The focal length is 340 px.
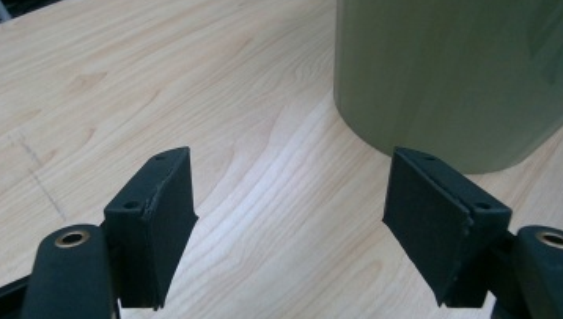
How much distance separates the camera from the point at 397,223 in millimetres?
105

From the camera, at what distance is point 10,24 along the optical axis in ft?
1.236

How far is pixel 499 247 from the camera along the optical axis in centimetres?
7.6

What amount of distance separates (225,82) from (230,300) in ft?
0.629

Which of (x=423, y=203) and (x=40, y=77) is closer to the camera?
(x=423, y=203)

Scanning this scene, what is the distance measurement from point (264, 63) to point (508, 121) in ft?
0.666

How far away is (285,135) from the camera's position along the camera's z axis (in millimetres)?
264

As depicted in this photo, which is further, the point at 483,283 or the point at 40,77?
the point at 40,77

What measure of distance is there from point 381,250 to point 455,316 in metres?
0.049

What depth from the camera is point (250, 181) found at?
236 mm

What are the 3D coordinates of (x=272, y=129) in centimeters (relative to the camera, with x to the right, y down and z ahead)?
(-0.7, -2.3, 26.8)

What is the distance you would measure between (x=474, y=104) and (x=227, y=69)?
0.208m

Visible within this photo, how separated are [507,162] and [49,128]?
34.5 cm

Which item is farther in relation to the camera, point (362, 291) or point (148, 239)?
point (362, 291)

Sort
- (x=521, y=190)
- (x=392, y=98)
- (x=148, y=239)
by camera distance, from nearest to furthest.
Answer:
(x=148, y=239) → (x=392, y=98) → (x=521, y=190)

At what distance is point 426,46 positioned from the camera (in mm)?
179

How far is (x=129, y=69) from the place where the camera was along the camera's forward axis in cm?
31.9

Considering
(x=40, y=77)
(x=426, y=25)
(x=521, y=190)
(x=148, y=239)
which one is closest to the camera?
(x=148, y=239)

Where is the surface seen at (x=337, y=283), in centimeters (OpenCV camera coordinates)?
(3.1, 7.0, 19.2)

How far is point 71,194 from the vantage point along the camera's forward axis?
0.748ft

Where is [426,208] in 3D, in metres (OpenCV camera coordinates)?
(0.037, 0.013, 0.089)

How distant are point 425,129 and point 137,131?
8.27 inches

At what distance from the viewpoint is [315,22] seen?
1.222 feet
